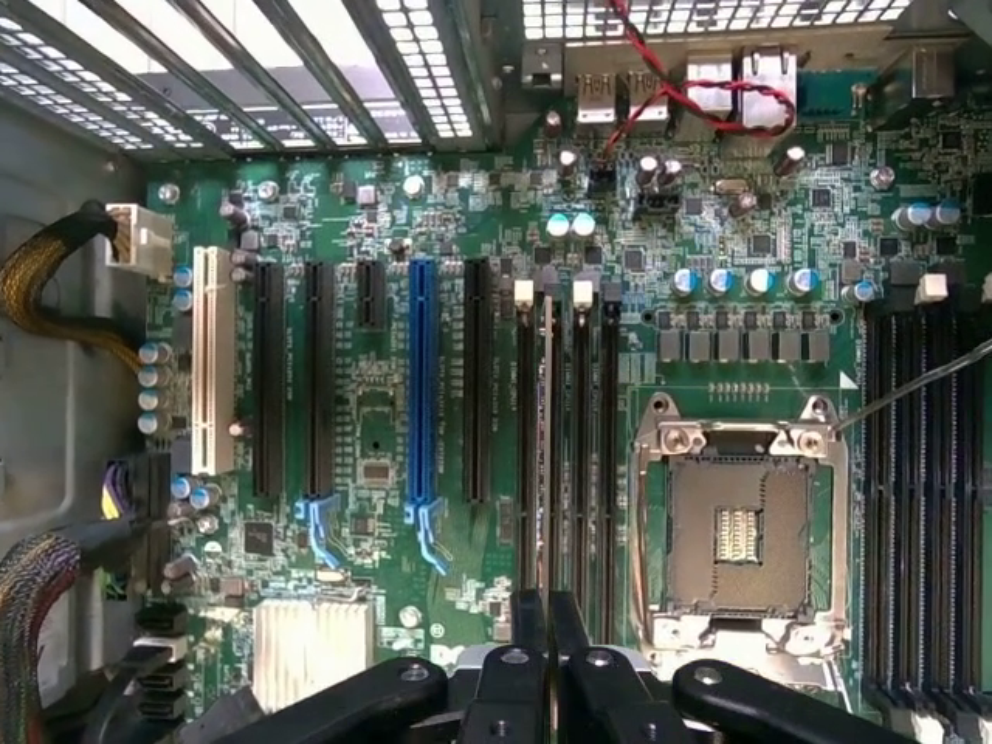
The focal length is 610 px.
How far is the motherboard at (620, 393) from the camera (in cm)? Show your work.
True span ≈ 30.7 cm
Endpoints: (143, 395), (980, 393)
Span in pixels = √((980 − 143)² + (395 − 393)²) = 837 px
Distance from the camera = focal length × true span / span in pixels = 610 × 30.7 / 837 = 22.4 cm
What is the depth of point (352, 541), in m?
0.238
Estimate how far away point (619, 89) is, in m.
0.218
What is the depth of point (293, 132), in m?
0.220
